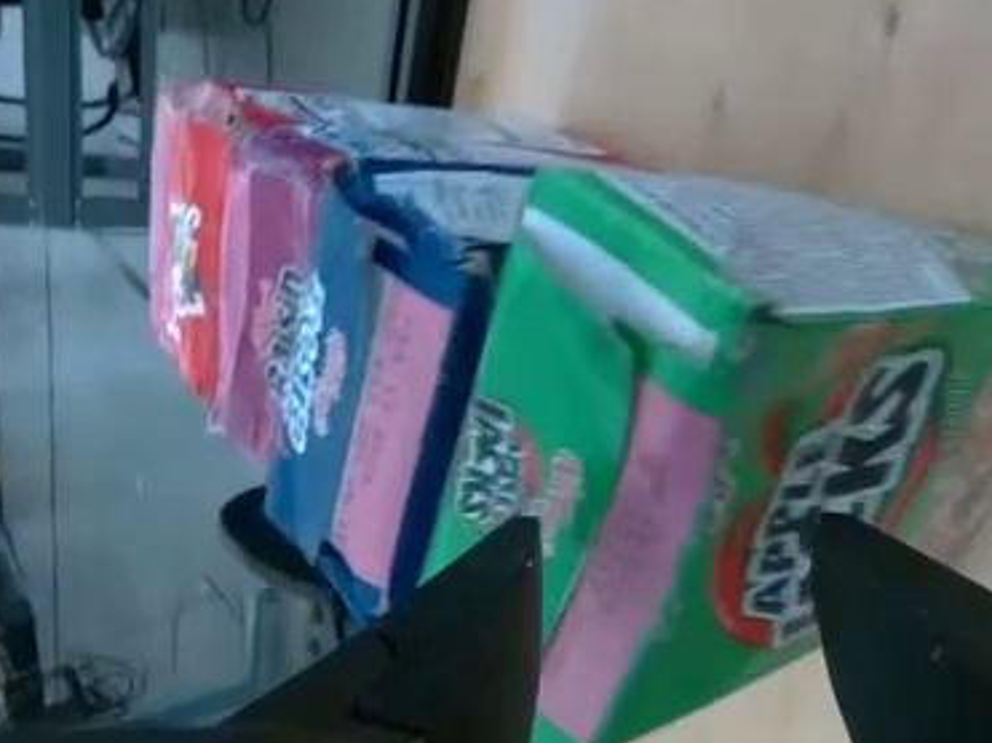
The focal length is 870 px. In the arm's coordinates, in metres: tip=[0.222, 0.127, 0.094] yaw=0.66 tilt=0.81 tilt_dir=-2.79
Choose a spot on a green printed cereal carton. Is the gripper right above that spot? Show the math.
Green printed cereal carton: pixel (779, 356)
Going straight down, the gripper lands at: (672, 544)
Offset right in the image: about 0.014 m
Offset up in the image: about 0.025 m
Image right, in the arm's axes = (cos(yaw), sin(yaw)) = (cos(0.66), sin(0.66)) = (0.790, 0.613)
Image up, in the arm's axes = (-sin(yaw), cos(yaw)) = (-0.613, 0.790)
Move = offset right * image right + offset up * image up = 0.014 * (0.790, 0.613) + 0.025 * (-0.613, 0.790) = (-0.004, 0.028) m
Target = tip + move = (0.222, 0.127) + (-0.004, 0.028) = (0.218, 0.155) m
Distance to move = sqrt((-0.004)^2 + 0.028^2) = 0.028 m
Lined up (within 0.02 m)? 0.028 >= 0.02, so no
